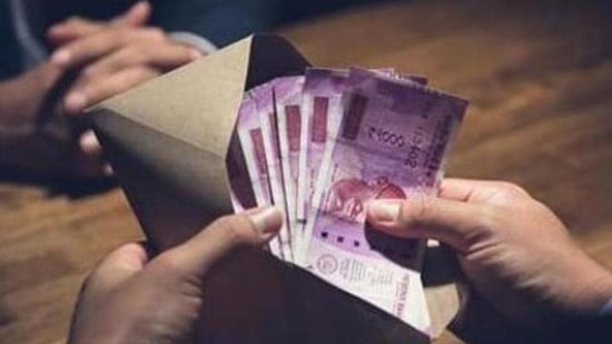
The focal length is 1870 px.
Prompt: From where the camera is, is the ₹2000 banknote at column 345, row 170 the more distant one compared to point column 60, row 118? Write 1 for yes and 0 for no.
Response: 0

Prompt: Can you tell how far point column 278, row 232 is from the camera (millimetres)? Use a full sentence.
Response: The estimated depth of point column 278, row 232 from the camera is 988mm.

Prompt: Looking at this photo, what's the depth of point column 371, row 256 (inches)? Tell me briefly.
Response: Point column 371, row 256 is at a depth of 40.2in.

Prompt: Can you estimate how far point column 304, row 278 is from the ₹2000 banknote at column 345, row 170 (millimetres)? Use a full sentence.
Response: The real-world distance between the ₹2000 banknote at column 345, row 170 and point column 304, row 278 is approximately 67mm.

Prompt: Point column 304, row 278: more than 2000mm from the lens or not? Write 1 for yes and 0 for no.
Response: 0

